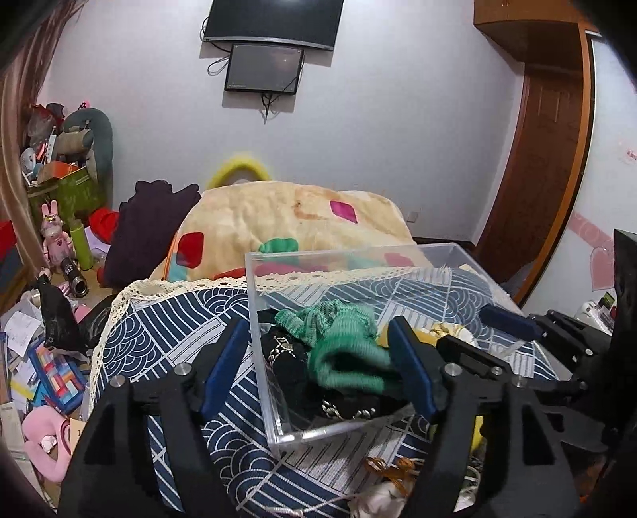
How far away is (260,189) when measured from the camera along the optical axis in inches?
28.02

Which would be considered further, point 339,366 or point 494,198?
point 494,198

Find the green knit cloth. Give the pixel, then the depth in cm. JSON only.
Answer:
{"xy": [342, 351], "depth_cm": 11.5}

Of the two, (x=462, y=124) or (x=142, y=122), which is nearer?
(x=142, y=122)

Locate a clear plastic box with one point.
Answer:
(255,318)

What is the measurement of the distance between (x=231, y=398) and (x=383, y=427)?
0.130 meters

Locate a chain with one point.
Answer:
[274,354]

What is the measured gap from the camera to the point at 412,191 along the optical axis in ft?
5.581

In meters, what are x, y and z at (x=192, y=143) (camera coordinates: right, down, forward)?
(-0.747, -0.672, 1.187)

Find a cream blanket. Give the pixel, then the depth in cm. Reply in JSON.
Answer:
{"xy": [286, 218], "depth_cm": 63.9}

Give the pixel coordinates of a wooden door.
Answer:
(545, 159)

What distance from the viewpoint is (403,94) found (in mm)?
1266

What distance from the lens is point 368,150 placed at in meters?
1.461

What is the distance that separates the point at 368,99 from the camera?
1259 mm

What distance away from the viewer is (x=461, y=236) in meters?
2.087

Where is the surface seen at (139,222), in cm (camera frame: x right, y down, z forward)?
(-47.6, -9.2, 51.8)

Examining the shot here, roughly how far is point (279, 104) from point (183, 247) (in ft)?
3.548

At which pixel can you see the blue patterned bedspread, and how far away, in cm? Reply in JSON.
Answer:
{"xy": [178, 318], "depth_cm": 23.0}

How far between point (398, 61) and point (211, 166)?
4.459 ft

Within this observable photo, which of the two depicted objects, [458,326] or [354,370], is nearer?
[354,370]

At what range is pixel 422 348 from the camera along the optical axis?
3.41 inches

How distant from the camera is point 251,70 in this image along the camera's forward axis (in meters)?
0.978

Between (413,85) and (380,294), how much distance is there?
1.600 meters
